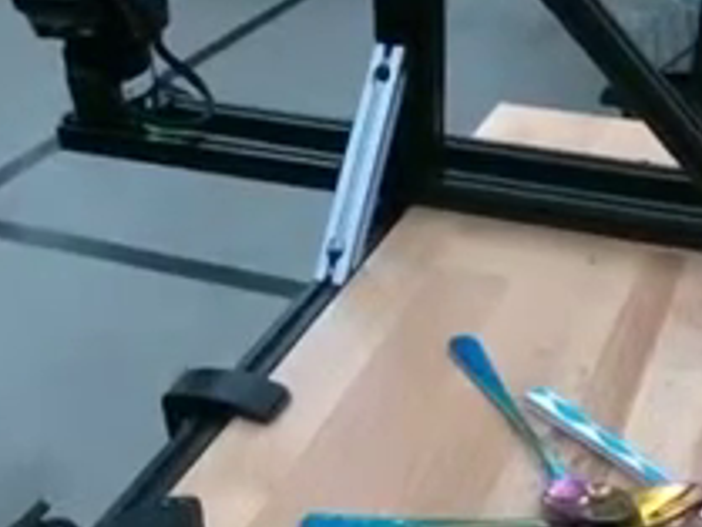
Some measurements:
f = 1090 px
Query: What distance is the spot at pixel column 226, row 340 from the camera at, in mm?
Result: 2005 millimeters or so.
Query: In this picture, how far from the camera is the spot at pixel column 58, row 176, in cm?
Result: 267.4 centimeters or so.
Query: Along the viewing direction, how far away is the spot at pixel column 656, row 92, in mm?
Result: Somewhere near 623 millimeters.
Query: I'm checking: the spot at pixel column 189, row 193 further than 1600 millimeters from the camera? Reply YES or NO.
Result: YES
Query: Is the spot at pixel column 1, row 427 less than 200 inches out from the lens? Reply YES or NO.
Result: YES
